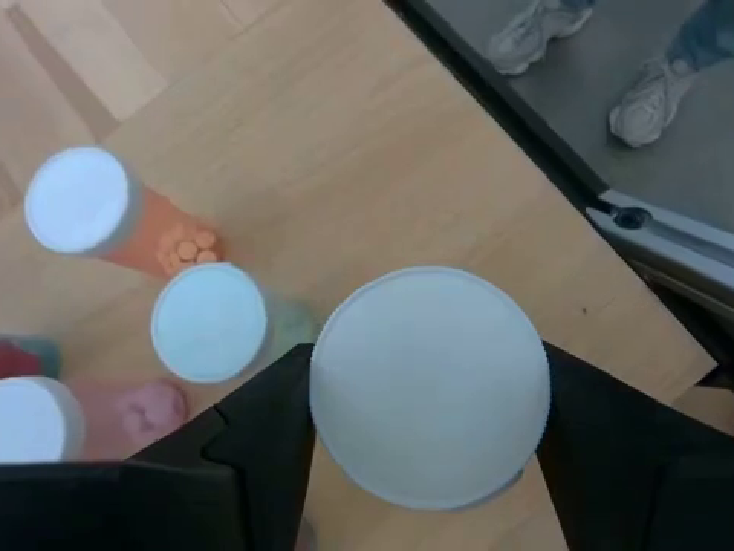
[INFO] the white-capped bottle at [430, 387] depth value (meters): 0.087
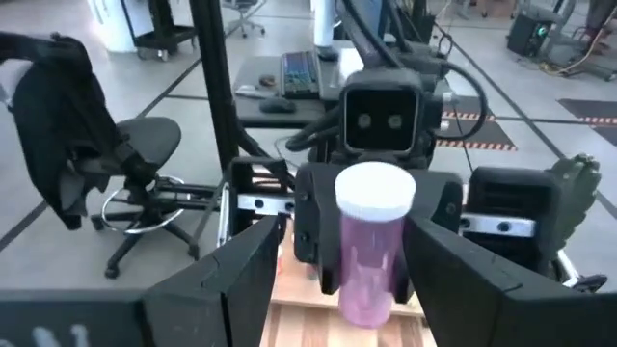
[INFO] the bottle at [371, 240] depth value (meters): 0.099
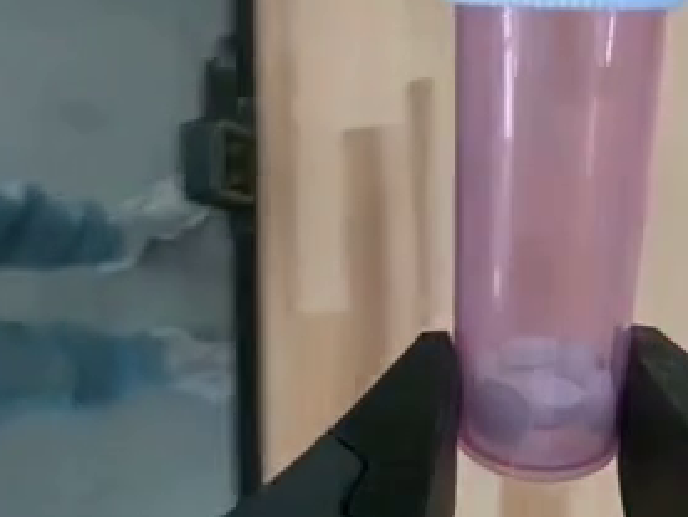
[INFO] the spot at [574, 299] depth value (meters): 0.089
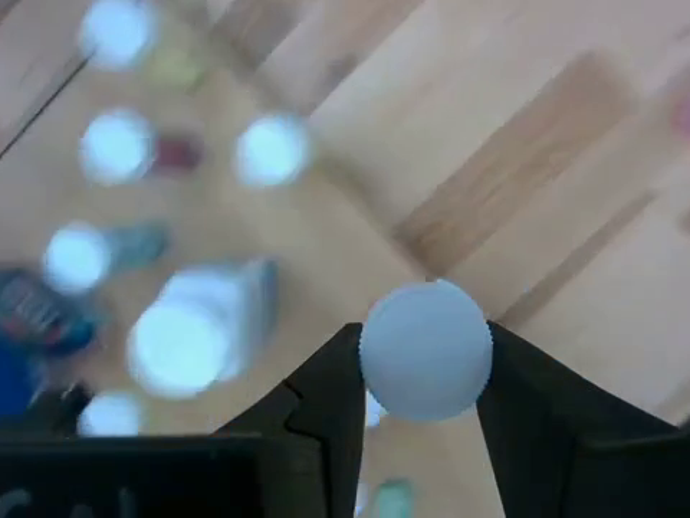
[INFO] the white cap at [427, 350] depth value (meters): 0.088
